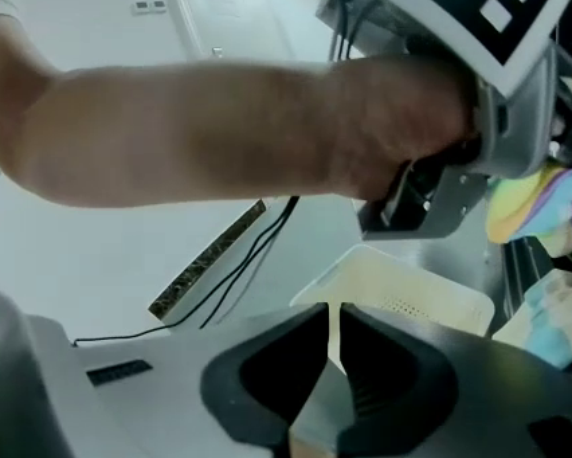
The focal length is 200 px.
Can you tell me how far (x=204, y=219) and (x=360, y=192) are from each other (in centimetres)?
116.8

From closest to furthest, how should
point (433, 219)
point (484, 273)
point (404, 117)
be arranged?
point (404, 117), point (433, 219), point (484, 273)

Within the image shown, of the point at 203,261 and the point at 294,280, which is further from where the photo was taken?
the point at 203,261

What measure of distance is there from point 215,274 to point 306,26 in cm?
285.7

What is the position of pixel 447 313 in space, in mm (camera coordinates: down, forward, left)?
(199, 337, -336)

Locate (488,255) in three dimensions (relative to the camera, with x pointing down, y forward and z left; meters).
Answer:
(0.102, 0.414, -0.587)

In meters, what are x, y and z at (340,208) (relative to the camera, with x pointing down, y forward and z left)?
(-0.108, 1.065, -0.292)

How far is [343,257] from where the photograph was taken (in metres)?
0.522

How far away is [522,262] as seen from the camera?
0.175 m

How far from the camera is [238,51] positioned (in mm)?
1218

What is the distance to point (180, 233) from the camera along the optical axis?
1.061 metres

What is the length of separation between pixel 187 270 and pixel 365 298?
2.993 feet

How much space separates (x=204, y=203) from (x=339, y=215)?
75.6cm

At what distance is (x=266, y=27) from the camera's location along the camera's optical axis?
1370 millimetres

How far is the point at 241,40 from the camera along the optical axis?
1.214m

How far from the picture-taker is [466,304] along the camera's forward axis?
0.289 m

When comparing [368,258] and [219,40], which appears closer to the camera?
[368,258]

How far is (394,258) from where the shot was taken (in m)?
0.441

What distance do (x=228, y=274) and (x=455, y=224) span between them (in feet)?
3.430

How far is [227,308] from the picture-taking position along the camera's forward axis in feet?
2.779

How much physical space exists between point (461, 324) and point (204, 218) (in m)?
1.213

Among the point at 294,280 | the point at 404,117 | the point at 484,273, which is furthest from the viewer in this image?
the point at 294,280

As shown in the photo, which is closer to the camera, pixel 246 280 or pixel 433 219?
pixel 433 219
